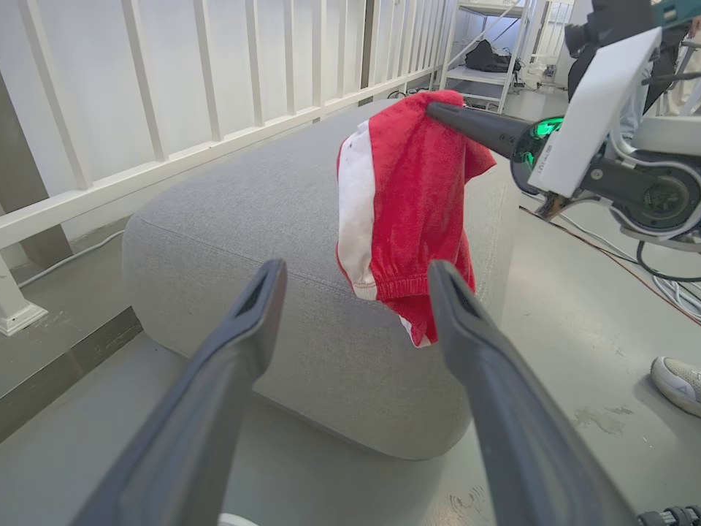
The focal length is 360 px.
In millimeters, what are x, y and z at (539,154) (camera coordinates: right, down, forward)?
(115, -66, 214)

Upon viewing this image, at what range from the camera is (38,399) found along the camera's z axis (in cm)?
55.5

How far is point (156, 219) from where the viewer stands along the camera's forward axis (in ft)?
1.593

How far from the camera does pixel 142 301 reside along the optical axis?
0.527 m

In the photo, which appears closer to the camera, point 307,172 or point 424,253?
point 424,253

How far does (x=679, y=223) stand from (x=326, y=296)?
0.984ft

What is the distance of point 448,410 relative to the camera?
1.327 feet

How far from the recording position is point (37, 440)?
0.526 metres

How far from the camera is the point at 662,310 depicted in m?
0.953

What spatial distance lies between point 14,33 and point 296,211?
705mm

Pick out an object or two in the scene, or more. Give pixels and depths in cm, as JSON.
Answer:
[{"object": "seat", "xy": [258, 219], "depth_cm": 46.6}, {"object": "white railing", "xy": [102, 189], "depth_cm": 69.0}, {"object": "floor", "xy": [628, 317], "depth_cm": 91.0}]

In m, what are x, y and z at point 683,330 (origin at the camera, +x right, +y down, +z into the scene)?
(0.845, 0.172, 0.889)

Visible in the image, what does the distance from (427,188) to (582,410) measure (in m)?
0.660

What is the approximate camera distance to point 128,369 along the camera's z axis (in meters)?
0.647

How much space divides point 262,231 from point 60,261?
26.30 inches

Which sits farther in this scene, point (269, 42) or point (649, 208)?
point (269, 42)

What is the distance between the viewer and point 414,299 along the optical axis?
0.887 feet

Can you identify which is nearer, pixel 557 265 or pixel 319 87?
pixel 557 265
